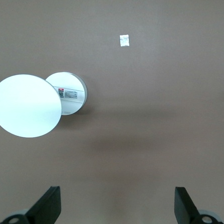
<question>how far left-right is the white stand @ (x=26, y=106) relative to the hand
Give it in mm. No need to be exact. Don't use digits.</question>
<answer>one hundred seventy-nine millimetres to the left</answer>
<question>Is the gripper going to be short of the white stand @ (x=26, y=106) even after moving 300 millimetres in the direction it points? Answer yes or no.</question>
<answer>no</answer>
